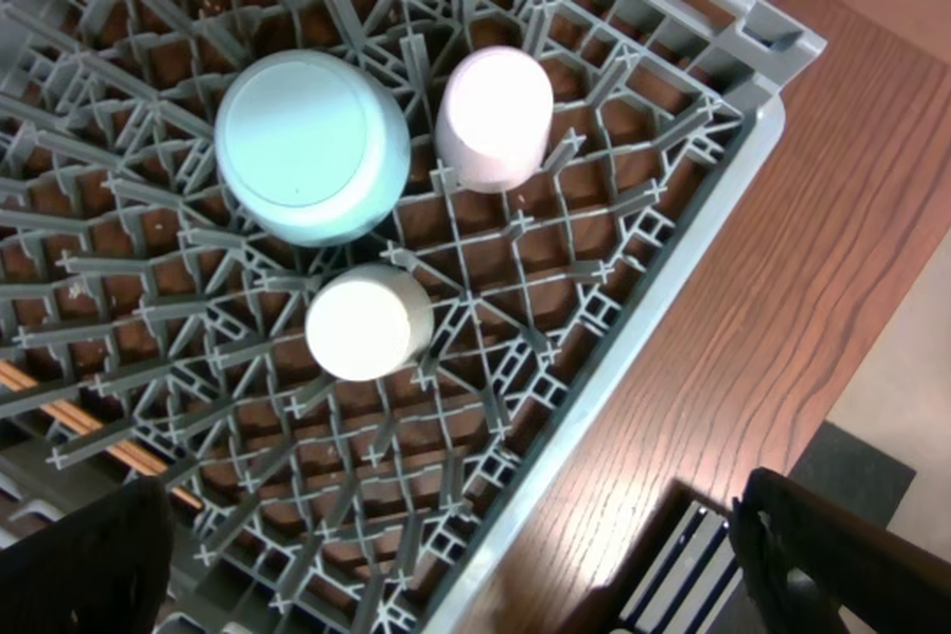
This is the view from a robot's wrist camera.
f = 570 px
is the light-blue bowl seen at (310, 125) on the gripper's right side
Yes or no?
no
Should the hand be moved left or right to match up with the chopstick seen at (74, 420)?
left
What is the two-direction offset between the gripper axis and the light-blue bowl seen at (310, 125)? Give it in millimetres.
76 millimetres left / 34 millimetres up
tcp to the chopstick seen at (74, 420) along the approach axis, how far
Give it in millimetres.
270 millimetres
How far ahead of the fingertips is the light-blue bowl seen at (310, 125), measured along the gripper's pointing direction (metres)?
0.261 metres
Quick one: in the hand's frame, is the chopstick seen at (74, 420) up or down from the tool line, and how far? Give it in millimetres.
171 millimetres down
